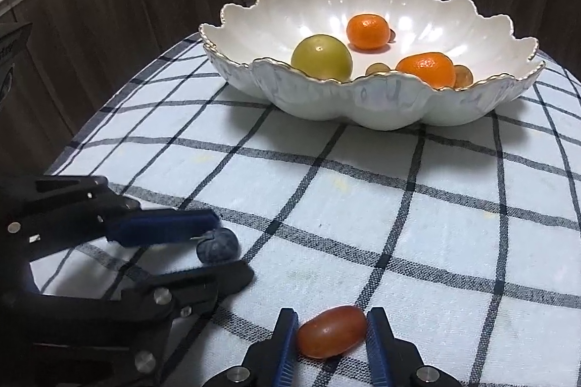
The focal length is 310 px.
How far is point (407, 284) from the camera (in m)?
0.14
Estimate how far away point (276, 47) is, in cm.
26.8
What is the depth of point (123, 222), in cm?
11.4
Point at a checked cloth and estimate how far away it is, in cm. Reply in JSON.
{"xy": [475, 215], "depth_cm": 16.0}
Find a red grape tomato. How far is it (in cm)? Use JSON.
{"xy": [332, 331], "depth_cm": 11.2}
